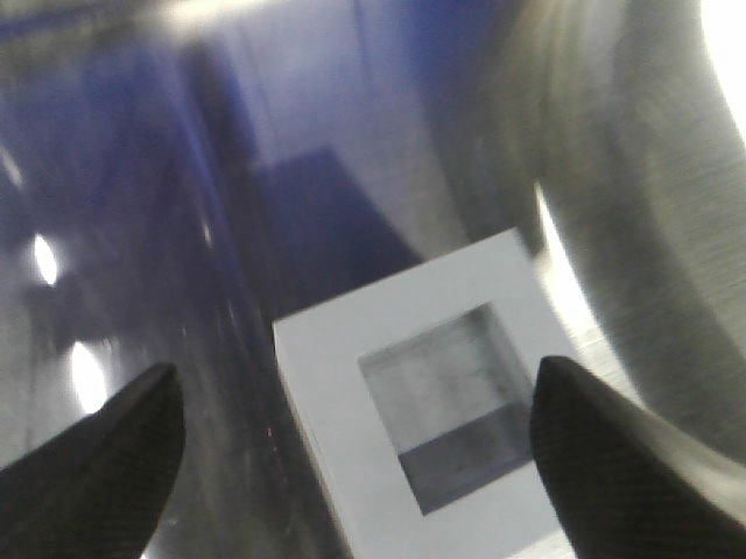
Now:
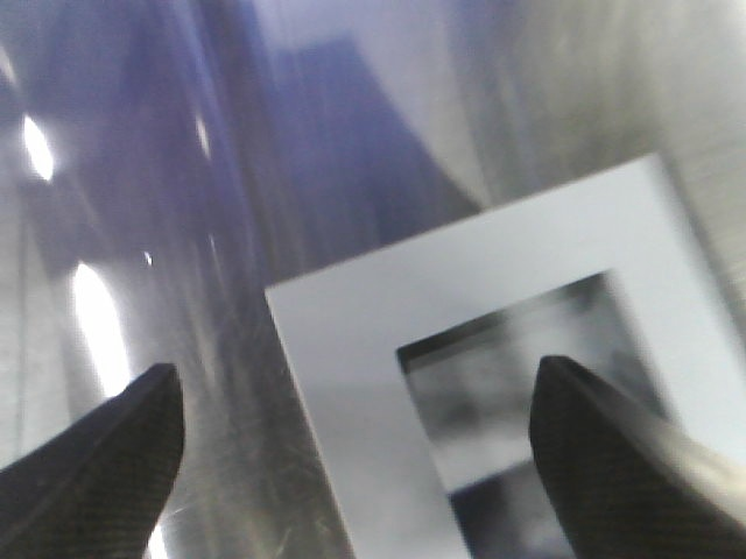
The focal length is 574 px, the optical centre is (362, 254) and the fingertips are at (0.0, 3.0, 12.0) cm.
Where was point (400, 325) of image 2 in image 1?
[360, 344]
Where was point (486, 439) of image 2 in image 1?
[422, 418]
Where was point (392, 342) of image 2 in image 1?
[355, 355]
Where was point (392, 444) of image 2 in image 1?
[359, 424]
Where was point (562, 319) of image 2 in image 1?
[468, 337]
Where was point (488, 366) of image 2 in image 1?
[422, 370]
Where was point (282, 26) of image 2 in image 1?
[279, 145]
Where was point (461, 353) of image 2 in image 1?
[403, 361]
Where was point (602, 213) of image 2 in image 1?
[485, 264]
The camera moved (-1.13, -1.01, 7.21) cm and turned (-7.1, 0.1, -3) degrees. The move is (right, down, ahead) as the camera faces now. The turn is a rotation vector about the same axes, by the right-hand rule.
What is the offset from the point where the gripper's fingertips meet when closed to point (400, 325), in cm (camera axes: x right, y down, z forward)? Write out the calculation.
In image 1: (360, 344)
Lens distortion: small
Corrected for the turn = (360, 344) rotated by (7.1, -0.1, 3) degrees = (356, 272)
Disparity in y = 272 - 325 = -53 px
Pixels from centre = 272 - 254 = 18 px
Depth = (focal length * move down - pixels from centre * move ahead) / disparity = (574 * (-1.01) - 18 * 7.21) / (-53) = (-579.74 - 129.78) / (-53) = -709.52 / (-53) = 13.4 cm
Right of the camera = (x - centre x) * depth / focal length = (400 - 362) * 13.4 / 574 = 0.9 cm
Down from the camera = (y - centre y) * depth / focal length = (325 - 254) * 13.4 / 574 = 1.7 cm
Offset = (right, down, depth) - fingertips = (0.9, 1.7, 13.4) - (0.0, 3.0, 12.0) = (0.9, -1.3, 1.4) cm
Between the fingers? no
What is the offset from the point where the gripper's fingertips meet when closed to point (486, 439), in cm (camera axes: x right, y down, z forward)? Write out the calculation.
In image 1: (422, 418)
Lens distortion: small
Corrected for the turn = (422, 418) rotated by (7.1, -0.1, 3) degrees = (413, 346)
Disparity in y = 346 - 439 = -93 px
Pixels from centre = 346 - 254 = 92 px
Depth = (focal length * move down - pixels from centre * move ahead) / disparity = (574 * (-1.01) - 92 * 7.21) / (-93) = (-579.74 - 663.32) / (-93) = -1243.06 / (-93) = 13.4 cm
Right of the camera = (x - centre x) * depth / focal length = (486 - 362) * 13.4 / 574 = 2.9 cm
Down from the camera = (y - centre y) * depth / focal length = (439 - 254) * 13.4 / 574 = 4.3 cm
Offset = (right, down, depth) - fingertips = (2.9, 4.3, 13.4) - (0.0, 3.0, 12.0) = (2.9, 1.3, 1.4) cm
Between the fingers? maybe
